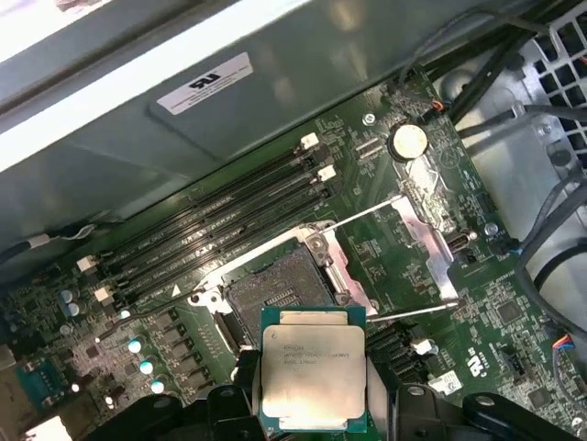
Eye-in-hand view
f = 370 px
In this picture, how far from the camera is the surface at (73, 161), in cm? Looks like 11.8 centimeters.
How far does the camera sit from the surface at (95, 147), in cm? Roughly 11.5 centimeters from the viewpoint.
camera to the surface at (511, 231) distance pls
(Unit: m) Around 0.236 meters.
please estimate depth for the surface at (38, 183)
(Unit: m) Roughly 0.121 meters.
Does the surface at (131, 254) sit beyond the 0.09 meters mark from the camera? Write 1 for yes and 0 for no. 1
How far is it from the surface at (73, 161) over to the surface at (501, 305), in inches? They're about 9.4 inches apart.
